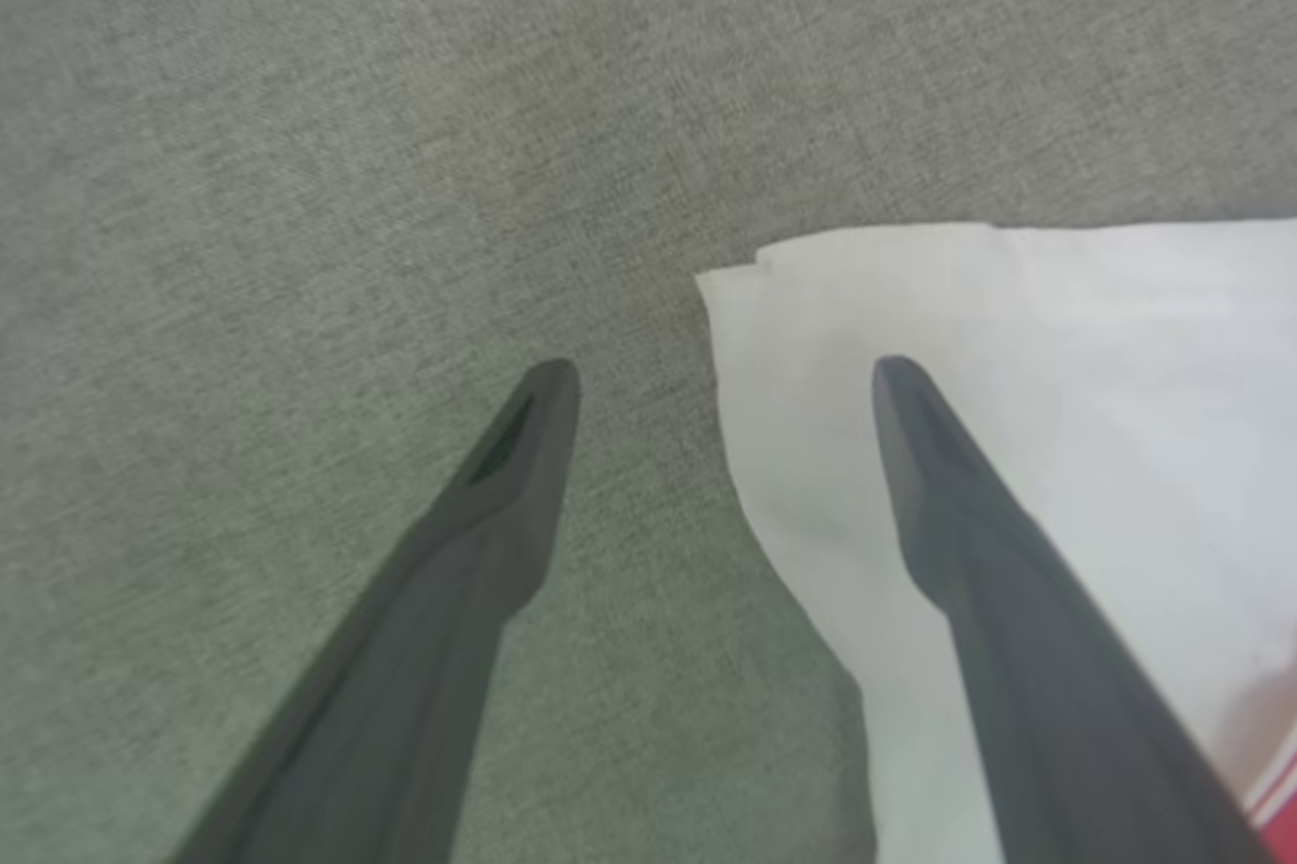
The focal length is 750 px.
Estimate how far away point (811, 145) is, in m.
0.134
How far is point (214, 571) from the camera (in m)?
0.125
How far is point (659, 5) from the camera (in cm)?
13.3
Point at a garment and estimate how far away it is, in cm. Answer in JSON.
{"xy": [1226, 383], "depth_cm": 13.3}
